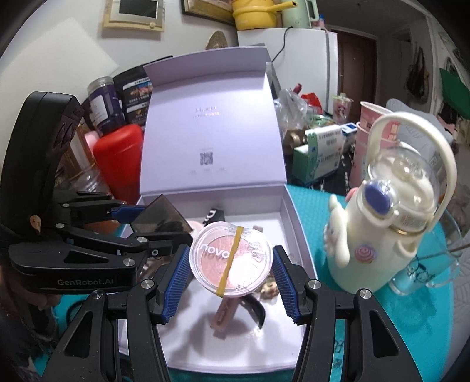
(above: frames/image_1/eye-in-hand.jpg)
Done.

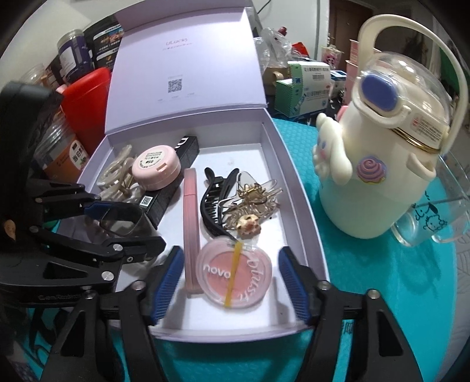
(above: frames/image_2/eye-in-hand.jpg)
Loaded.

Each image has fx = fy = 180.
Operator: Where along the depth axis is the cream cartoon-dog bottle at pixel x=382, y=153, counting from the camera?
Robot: about 7.8 cm
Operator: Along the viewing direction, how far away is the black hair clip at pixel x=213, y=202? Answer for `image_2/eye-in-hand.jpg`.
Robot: about 16.6 cm
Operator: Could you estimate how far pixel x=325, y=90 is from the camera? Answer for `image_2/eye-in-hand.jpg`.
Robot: about 26.6 cm
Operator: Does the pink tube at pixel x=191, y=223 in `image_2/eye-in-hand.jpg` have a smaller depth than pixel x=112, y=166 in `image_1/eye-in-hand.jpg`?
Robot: yes
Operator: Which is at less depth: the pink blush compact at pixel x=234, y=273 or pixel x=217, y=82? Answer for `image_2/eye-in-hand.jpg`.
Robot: the pink blush compact at pixel x=234, y=273
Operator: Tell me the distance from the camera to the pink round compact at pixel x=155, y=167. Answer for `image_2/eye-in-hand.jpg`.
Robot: about 15.2 cm
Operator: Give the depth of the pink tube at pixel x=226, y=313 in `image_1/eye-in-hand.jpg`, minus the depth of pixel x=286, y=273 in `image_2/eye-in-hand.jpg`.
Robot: 4.3 cm
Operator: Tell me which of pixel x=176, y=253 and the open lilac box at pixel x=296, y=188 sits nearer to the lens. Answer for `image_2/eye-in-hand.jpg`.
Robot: pixel x=176, y=253
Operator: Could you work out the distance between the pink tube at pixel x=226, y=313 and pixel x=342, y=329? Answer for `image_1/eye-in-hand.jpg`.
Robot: about 13.4 cm
